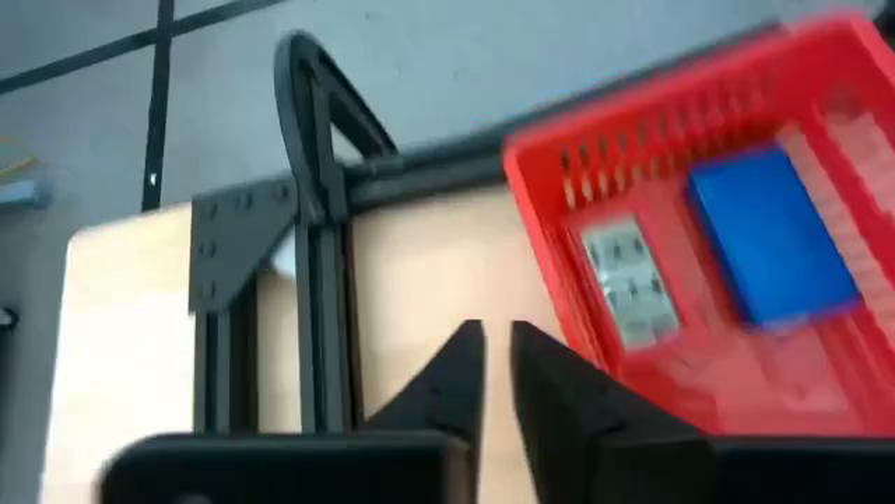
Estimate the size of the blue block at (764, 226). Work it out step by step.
Real size ~ 6.2 cm
Endpoints: (734, 156), (805, 318)
Size in the image = sqrt((805 - 734)**2 + (318 - 156)**2) = 177 px
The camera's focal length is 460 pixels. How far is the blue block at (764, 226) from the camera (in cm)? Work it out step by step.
Depth = focal length * real size / size in the image = 460 * 6.2 / 177 = 16.1 cm
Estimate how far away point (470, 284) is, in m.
0.203
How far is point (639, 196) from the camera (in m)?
0.184
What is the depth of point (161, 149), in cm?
137.9
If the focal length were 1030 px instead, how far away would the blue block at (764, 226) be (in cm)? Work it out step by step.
Depth = focal length * real size / size in the image = 1030 * 6.2 / 177 = 36.1 cm
